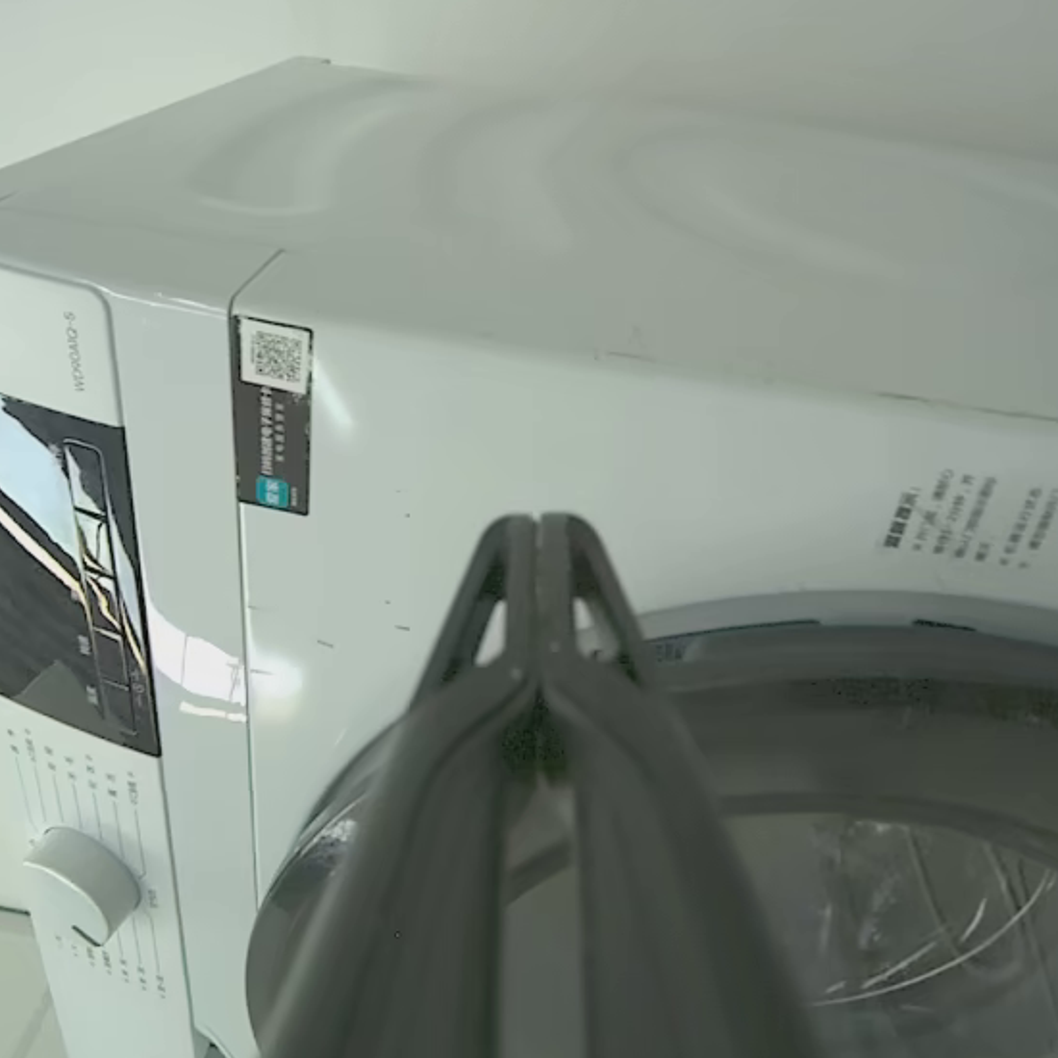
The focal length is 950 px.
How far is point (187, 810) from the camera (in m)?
0.409
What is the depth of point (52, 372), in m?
0.320
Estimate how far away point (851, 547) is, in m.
0.300
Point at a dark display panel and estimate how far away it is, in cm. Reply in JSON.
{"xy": [43, 556], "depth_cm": 35.8}
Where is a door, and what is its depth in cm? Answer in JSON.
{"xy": [1033, 960], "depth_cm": 46.2}
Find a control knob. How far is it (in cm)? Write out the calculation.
Location: (81, 883)
Endpoints: (31, 846), (119, 924)
Span in pixels = √((119 - 31)² + (924 - 846)²) = 118 px
Actual span ≈ 5.6 cm
Depth = focal length · actual span / span in pixels = 950 · 5.6 / 118 = 45.1 cm
